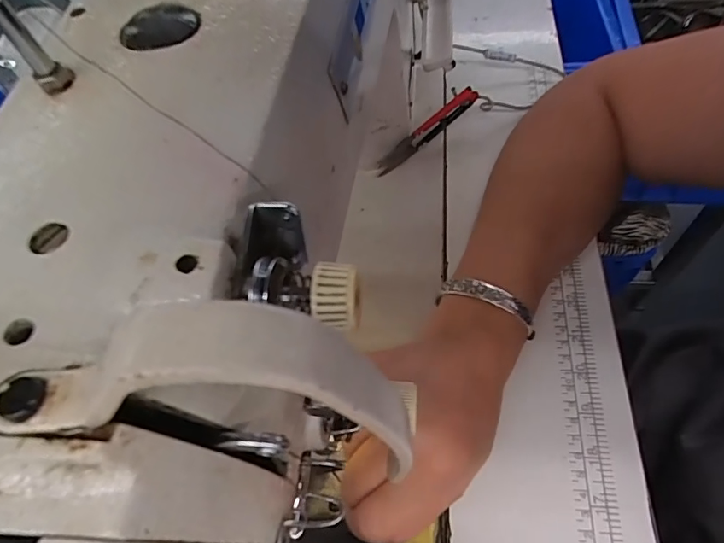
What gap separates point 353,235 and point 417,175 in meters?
0.082

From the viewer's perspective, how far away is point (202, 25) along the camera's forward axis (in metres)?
0.136

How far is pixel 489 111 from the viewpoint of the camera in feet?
1.333

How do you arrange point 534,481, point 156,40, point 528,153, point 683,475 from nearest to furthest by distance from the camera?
point 156,40
point 534,481
point 528,153
point 683,475

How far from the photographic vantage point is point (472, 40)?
0.589 meters

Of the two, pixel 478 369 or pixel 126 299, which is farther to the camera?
pixel 478 369

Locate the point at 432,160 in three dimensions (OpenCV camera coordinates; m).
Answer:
(0.062, -0.095, 0.404)

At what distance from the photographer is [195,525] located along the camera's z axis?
9.2 cm

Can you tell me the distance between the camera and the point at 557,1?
0.594 metres

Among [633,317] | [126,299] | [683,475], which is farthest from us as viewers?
[633,317]

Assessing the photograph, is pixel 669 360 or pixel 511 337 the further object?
pixel 669 360

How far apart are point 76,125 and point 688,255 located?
1007 mm

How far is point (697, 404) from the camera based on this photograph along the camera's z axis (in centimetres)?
39.7

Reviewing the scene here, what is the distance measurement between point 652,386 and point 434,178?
0.943 feet

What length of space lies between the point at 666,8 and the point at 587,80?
0.498 metres

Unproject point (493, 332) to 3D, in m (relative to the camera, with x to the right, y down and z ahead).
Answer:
(0.070, 0.032, 0.245)

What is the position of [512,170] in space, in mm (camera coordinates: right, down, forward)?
(99, -66, 304)

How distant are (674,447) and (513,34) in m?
0.523

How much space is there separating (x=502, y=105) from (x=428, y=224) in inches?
5.35

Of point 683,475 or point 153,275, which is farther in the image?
point 683,475

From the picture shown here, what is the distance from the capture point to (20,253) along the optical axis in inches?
3.89

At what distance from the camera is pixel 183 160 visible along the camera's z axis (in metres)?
0.110

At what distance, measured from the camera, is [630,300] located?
40.83 inches
